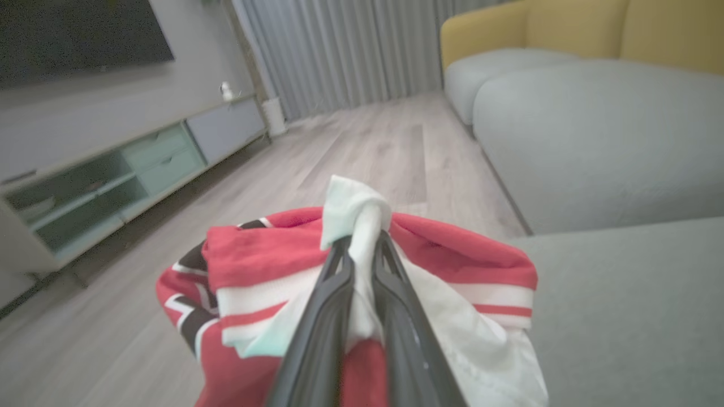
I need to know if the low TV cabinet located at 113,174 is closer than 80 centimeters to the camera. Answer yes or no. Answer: no
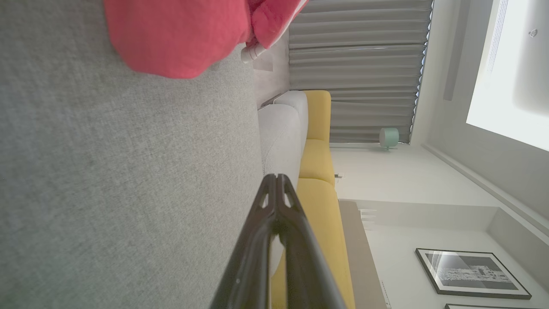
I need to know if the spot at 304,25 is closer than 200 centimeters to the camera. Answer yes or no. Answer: no
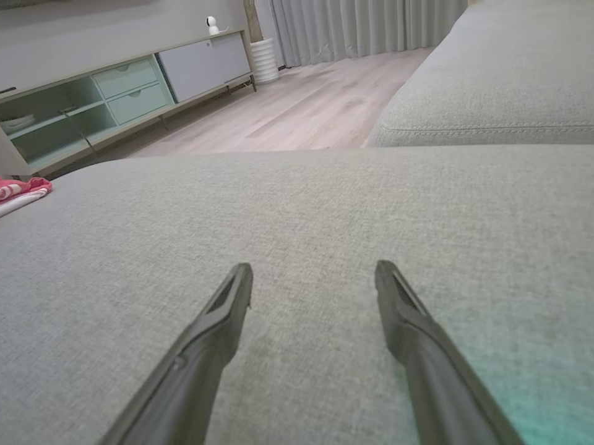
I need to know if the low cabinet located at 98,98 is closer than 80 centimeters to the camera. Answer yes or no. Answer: no
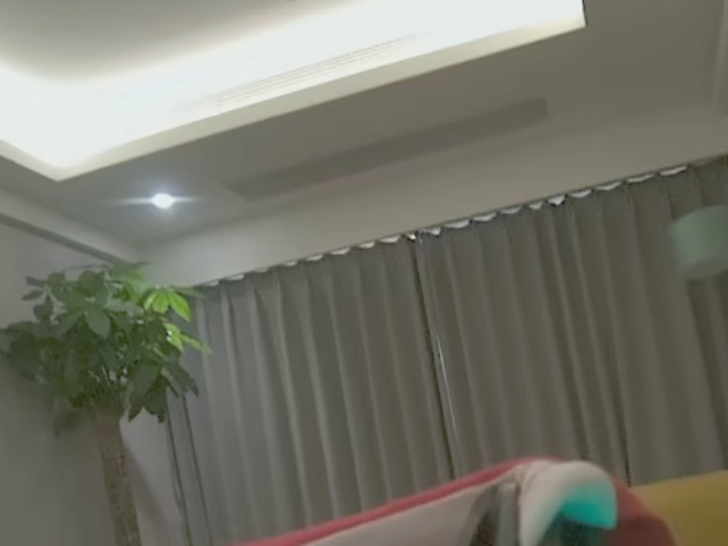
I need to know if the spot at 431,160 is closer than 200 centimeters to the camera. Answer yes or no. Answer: no
